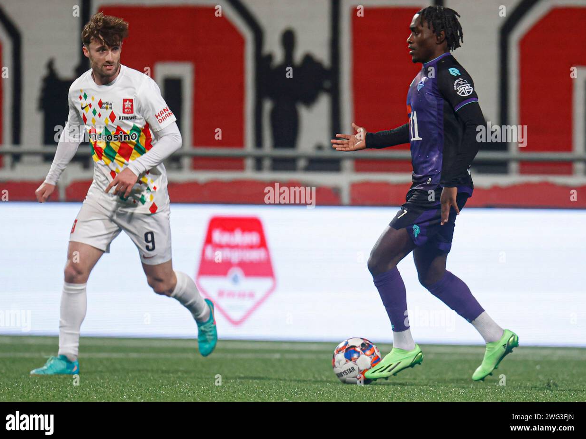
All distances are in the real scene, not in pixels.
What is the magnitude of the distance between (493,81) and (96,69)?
58.1 feet

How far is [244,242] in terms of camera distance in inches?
514

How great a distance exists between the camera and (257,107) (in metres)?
25.9

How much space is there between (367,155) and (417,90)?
5143 millimetres

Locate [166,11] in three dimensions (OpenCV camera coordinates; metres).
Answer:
(-1.90, -3.13, 27.26)

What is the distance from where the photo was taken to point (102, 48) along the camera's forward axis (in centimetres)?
921

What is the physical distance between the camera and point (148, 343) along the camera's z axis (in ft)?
45.0

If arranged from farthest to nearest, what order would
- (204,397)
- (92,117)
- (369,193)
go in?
(369,193), (92,117), (204,397)

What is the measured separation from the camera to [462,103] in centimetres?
885

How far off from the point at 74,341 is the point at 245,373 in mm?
1413

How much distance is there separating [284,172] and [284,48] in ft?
34.4

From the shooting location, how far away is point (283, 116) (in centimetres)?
2567

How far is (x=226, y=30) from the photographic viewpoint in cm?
2681

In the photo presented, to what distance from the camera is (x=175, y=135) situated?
31.0 feet

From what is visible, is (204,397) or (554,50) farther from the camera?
(554,50)

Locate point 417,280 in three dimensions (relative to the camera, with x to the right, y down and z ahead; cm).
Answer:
(90, 44, 1302)

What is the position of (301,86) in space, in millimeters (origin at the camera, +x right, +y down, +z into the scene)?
(115, -1902, 25921)

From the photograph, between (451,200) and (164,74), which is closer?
(451,200)

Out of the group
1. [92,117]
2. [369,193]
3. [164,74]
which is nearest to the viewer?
[92,117]

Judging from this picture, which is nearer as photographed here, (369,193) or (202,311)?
(202,311)

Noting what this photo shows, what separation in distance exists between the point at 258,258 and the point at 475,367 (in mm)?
2067

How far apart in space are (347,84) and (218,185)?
1299 cm

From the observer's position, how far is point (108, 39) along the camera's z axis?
30.0ft
